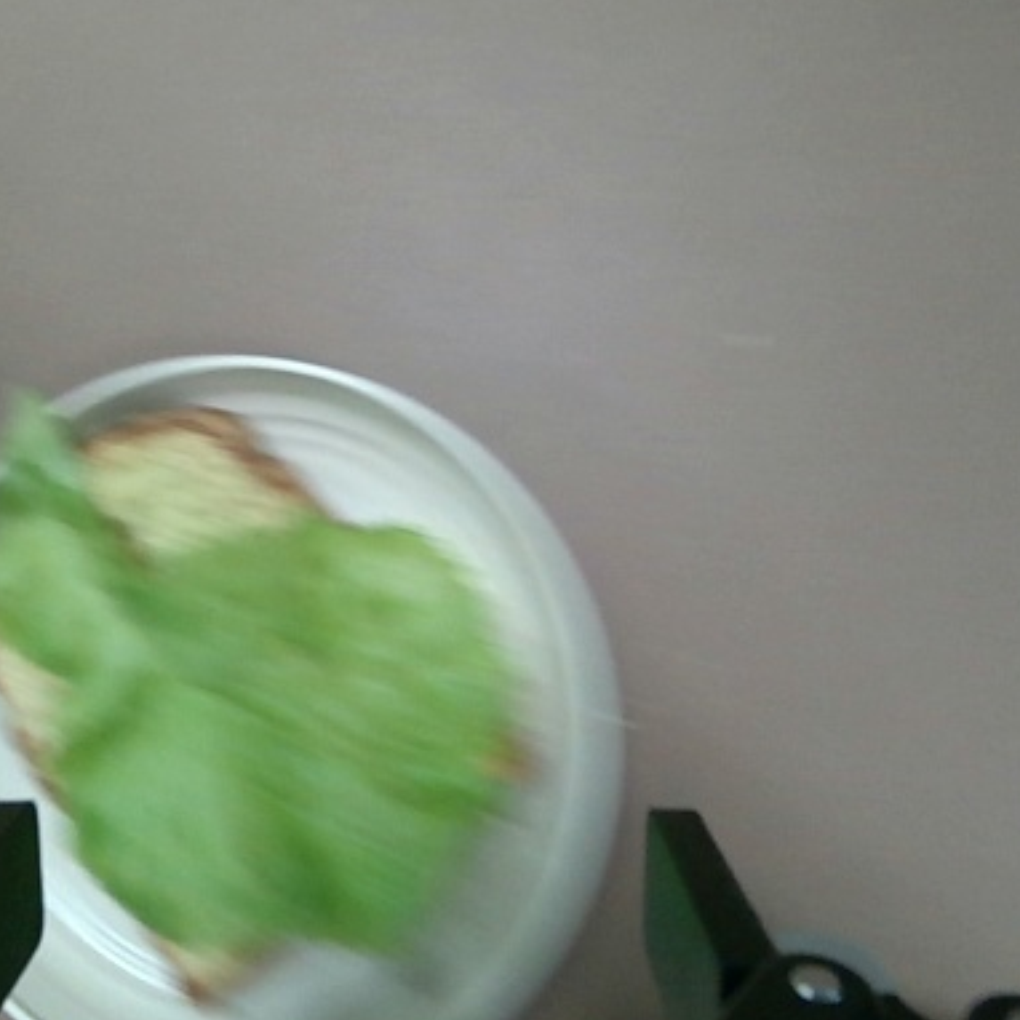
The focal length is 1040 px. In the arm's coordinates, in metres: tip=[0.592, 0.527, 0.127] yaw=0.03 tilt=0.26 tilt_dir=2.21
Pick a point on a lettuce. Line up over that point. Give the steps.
Lettuce: at (268, 719)
Going straight down, the gripper lands at: (435, 725)
Gap right in the image ~ -0.042 m
Gap up in the image ~ 0.003 m
Image right, in the arm's axes = (cos(yaw), sin(yaw)) = (cos(0.03), sin(0.03)) = (1.000, 0.030)
Image up, in the arm's axes = (-sin(yaw), cos(yaw)) = (-0.030, 1.000)
Move = gap right * image right + gap up * image up = -0.042 * (1.000, 0.030) + 0.003 * (-0.030, 1.000) = (-0.042, 0.002) m
Goal = tip + move = (0.592, 0.527) + (-0.042, 0.002) = (0.550, 0.529) m
Distance to move = sqrt((-0.042)**2 + 0.002**2) = 0.042 m
Already lined up (within 0.02 m)? 0.042 >= 0.02, so no
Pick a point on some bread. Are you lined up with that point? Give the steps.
Bread: at (190, 484)
Going straight down, the gripper lands at: (435, 725)
Gap right in the image ~ -0.067 m
Gap up in the image ~ 0.064 m
Image right, in the arm's axes = (cos(yaw), sin(yaw)) = (cos(0.03), sin(0.03)) = (1.000, 0.030)
Image up, in the arm's axes = (-sin(yaw), cos(yaw)) = (-0.030, 1.000)
Move = gap right * image right + gap up * image up = -0.067 * (1.000, 0.030) + 0.064 * (-0.030, 1.000) = (-0.069, 0.062) m
Goal = tip + move = (0.592, 0.527) + (-0.069, 0.062) = (0.523, 0.589) m
Distance to move = sqrt((-0.069)**2 + 0.062**2) = 0.093 m
Lined up (within 0.02 m)? 0.093 >= 0.02, so no
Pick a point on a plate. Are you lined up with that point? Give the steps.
Plate: at (559, 612)
Going straight down, the gripper lands at: (435, 725)
Gap right in the image ~ 0.032 m
Gap up in the image ~ 0.028 m
Image right, in the arm's axes = (cos(yaw), sin(yaw)) = (cos(0.03), sin(0.03)) = (1.000, 0.030)
Image up, in the arm's axes = (-sin(yaw), cos(yaw)) = (-0.030, 1.000)
Move = gap right * image right + gap up * image up = 0.032 * (1.000, 0.030) + 0.028 * (-0.030, 1.000) = (0.031, 0.029) m
Goal = tip + move = (0.592, 0.527) + (0.031, 0.029) = (0.623, 0.556) m
Distance to move = sqrt(0.031**2 + 0.029**2) = 0.042 m
Lined up (within 0.02 m)? 0.042 >= 0.02, so no
